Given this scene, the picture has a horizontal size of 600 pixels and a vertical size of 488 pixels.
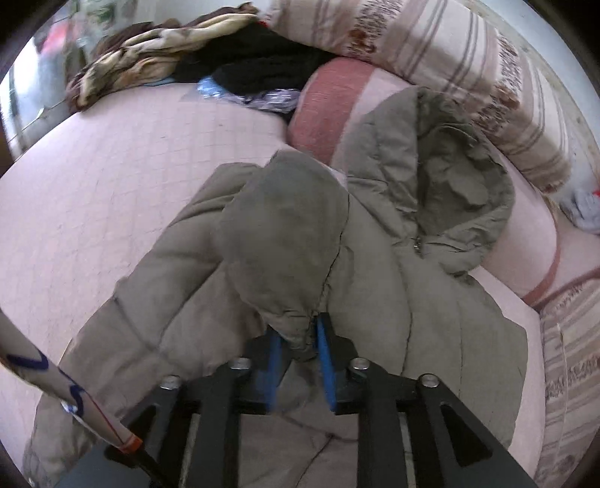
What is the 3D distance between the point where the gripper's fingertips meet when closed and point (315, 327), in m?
0.013

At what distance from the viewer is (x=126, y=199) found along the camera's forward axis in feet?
0.679

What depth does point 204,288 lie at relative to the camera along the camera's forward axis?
13.4 cm

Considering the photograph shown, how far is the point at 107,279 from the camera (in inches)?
5.94

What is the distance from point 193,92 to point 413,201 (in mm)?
470

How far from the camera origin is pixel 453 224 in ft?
0.798

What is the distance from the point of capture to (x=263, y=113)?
0.382 m

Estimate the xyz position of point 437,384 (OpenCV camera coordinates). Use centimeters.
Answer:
(5.1, 4.5, 6.2)

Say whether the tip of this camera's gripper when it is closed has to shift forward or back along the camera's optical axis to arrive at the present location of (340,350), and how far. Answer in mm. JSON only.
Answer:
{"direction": "back", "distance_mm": 38}

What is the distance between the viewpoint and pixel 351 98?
324mm

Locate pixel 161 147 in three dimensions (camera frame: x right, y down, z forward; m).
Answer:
(-0.196, -0.162, 0.265)

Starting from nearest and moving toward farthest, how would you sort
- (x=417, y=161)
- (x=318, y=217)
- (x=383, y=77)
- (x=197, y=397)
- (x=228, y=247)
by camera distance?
(x=197, y=397), (x=228, y=247), (x=318, y=217), (x=417, y=161), (x=383, y=77)

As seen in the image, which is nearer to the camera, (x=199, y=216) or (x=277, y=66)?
(x=199, y=216)

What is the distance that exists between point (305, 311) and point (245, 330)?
37mm

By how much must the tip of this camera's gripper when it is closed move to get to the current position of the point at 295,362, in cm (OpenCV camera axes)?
(-0.1, 2.7, 0.3)

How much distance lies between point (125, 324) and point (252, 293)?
0.090 metres

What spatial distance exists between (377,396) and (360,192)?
0.234 metres

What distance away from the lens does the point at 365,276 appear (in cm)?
14.2

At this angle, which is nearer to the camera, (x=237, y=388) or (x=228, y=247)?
(x=237, y=388)

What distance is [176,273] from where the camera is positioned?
13.1 cm

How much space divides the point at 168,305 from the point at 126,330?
0.116ft

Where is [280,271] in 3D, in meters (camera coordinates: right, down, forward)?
(-0.008, 0.006, 0.117)

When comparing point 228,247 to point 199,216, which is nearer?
point 228,247

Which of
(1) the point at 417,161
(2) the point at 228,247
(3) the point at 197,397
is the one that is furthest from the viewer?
(1) the point at 417,161

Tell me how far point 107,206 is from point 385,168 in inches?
12.93

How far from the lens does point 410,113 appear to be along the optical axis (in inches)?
8.04

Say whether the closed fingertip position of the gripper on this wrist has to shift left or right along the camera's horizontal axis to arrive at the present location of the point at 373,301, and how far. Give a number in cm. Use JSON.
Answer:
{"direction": "right", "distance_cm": 4.6}
